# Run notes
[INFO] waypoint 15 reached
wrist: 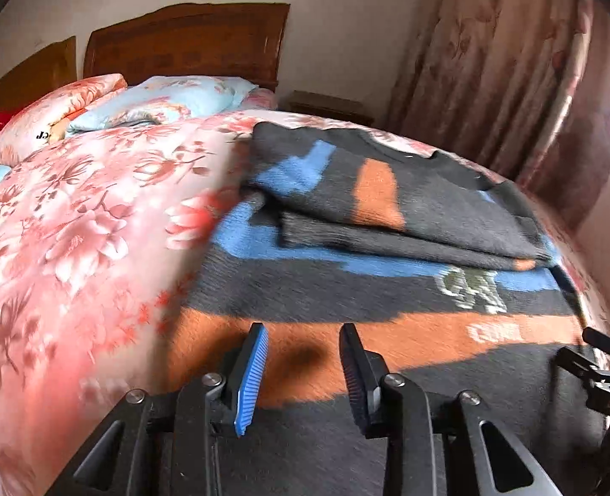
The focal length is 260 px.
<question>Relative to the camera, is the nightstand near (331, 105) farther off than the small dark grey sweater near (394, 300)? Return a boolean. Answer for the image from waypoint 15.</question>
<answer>true</answer>
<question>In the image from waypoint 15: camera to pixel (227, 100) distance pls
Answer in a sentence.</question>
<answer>Pixel (227, 100) sits about 956 millimetres away.</answer>
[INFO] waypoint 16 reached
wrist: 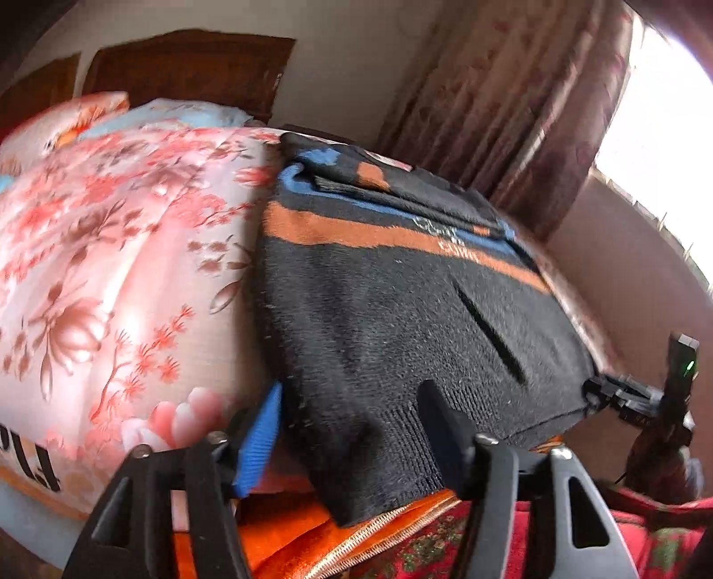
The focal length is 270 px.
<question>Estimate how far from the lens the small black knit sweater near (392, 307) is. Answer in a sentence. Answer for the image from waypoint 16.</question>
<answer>The small black knit sweater near (392, 307) sits about 182 millimetres away.</answer>
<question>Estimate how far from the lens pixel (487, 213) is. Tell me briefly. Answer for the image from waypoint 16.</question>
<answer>413 millimetres or so.</answer>
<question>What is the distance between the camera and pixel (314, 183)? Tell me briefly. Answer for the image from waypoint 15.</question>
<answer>Estimated at 201 millimetres.</answer>
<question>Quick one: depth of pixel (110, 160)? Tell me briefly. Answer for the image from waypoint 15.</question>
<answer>Depth: 229 millimetres.</answer>
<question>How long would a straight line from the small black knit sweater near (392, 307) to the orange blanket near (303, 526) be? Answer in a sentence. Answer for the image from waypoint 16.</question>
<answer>I'd say 146 millimetres.</answer>
